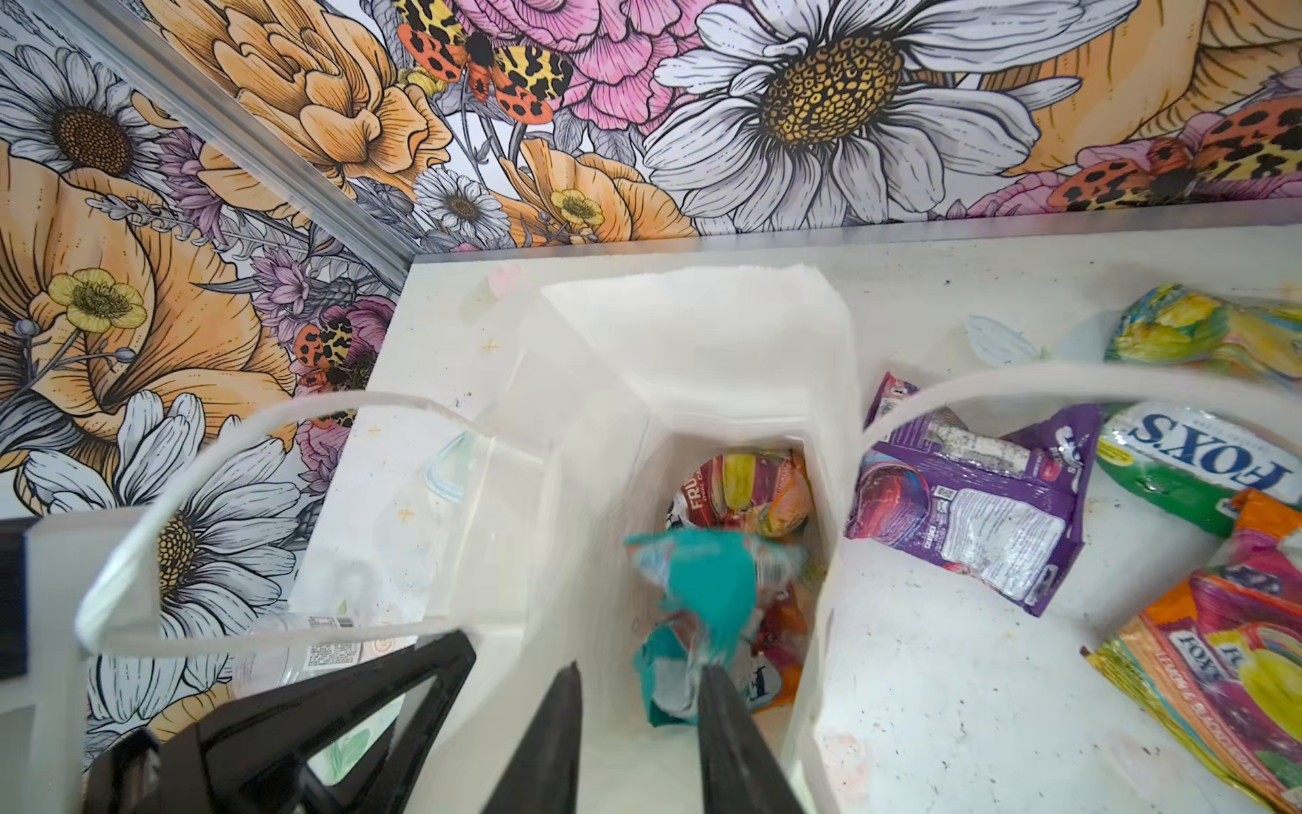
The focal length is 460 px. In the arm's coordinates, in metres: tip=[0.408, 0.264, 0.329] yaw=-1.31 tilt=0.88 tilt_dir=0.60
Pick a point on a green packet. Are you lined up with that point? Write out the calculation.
Green packet: at (1177, 456)
Where the gripper would land if it went straight down: (772, 630)
Offset right in the picture: about 0.255 m
Offset up in the picture: about 0.098 m
Picture right, in the arm's axes = (cos(yaw), sin(yaw)) = (cos(-1.31), sin(-1.31)) = (0.258, -0.966)
Picture up, in the arm's axes = (-sin(yaw), cos(yaw)) = (0.966, 0.258)
Move = offset right * picture right + offset up * picture up = 0.255 * (0.258, -0.966) + 0.098 * (0.966, 0.258) = (0.160, -0.221) m
New position = tip + move = (0.408, 0.264) + (0.160, -0.221) = (0.568, 0.043) m
Distance to move = sqrt(0.160^2 + (-0.221)^2) = 0.273 m
Lined up (within 0.02 m)? 0.273 >= 0.02, so no
